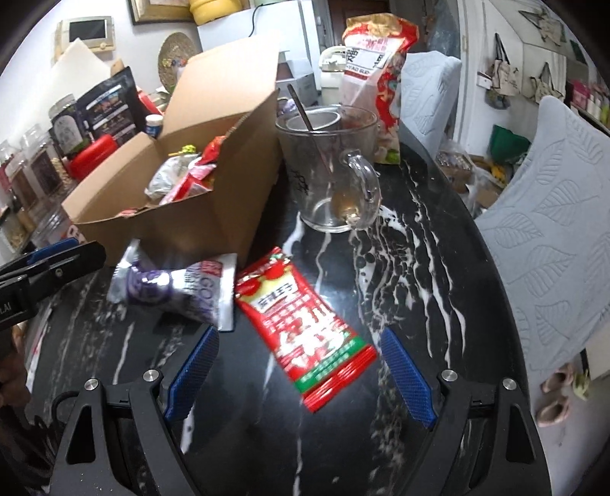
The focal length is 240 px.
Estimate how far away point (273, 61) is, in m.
0.301
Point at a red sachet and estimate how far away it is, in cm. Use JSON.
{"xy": [316, 348], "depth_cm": 15.0}
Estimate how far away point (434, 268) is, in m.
0.189
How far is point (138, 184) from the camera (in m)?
0.312
